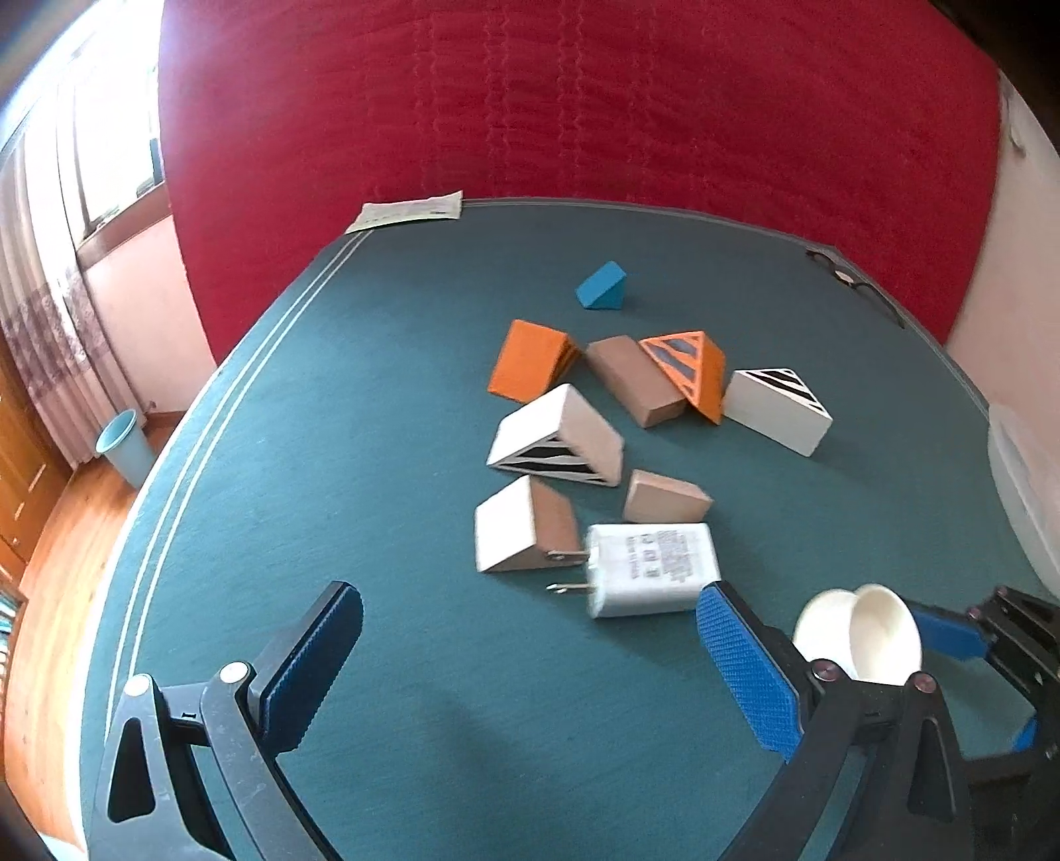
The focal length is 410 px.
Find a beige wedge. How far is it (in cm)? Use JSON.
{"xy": [524, 534], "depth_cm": 14.0}
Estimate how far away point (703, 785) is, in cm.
9.5
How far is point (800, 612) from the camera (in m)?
0.133
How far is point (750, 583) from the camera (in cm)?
14.3
